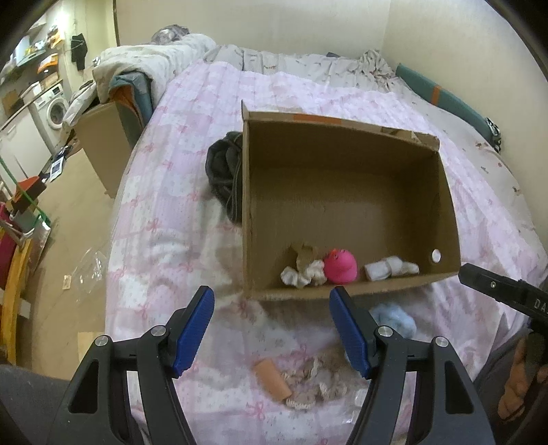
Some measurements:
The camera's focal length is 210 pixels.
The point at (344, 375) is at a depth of 0.19 meters.
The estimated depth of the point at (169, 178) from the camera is 0.33 meters.
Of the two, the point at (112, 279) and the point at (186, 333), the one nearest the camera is the point at (186, 333).
